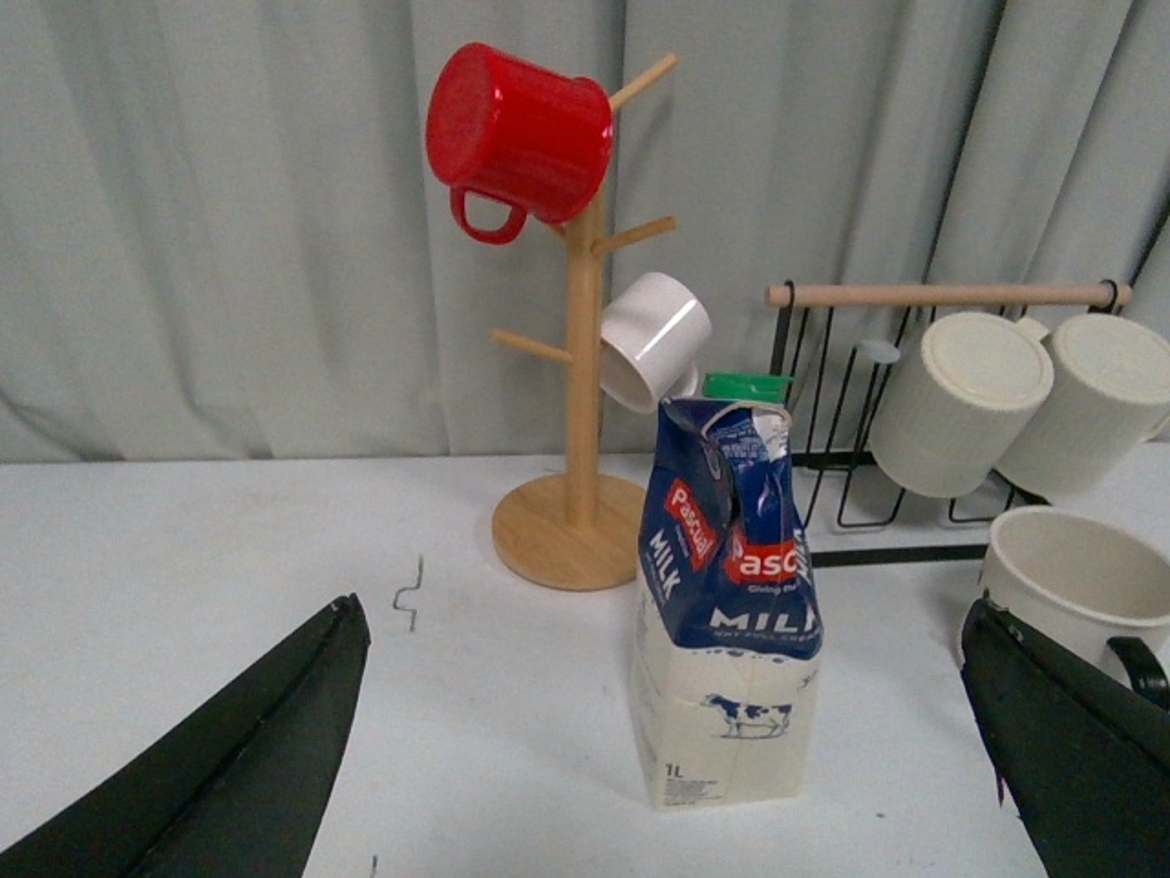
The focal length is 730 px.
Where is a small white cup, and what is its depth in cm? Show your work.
Pixel: (655, 328)
Edges: (655, 273), (655, 408)
Size in the image = 408 - 273 = 135 px
Real size ≈ 8.8 cm
Depth = focal length · real size / size in the image = 730 · 8.8 / 135 = 47.6 cm
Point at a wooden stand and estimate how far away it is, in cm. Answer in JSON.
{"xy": [562, 529], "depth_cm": 50.9}
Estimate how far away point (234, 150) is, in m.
0.445
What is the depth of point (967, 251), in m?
0.522
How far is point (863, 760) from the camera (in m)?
0.371
